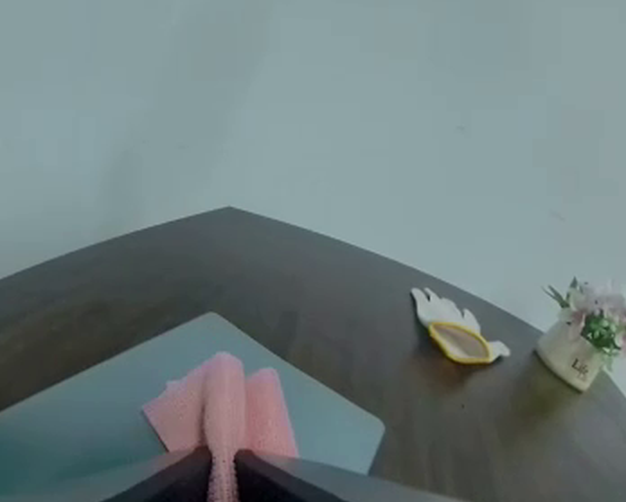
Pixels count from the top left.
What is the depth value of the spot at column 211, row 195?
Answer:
69.8 cm
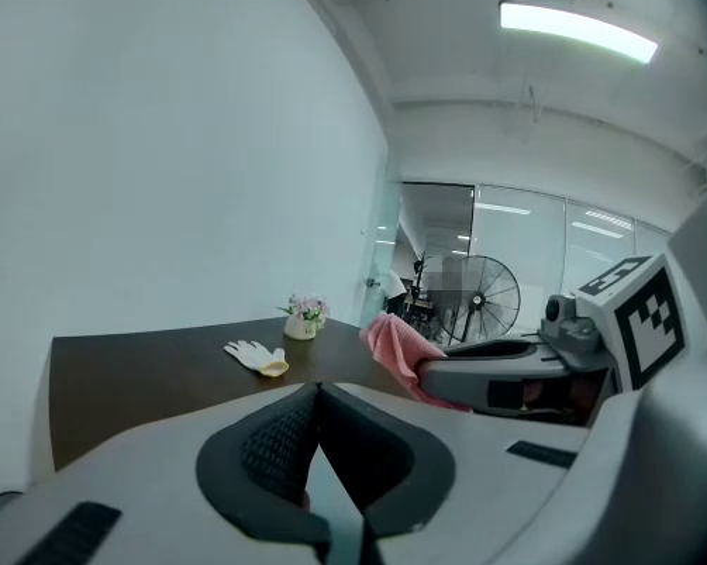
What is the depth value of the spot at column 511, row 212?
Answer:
233.6 cm
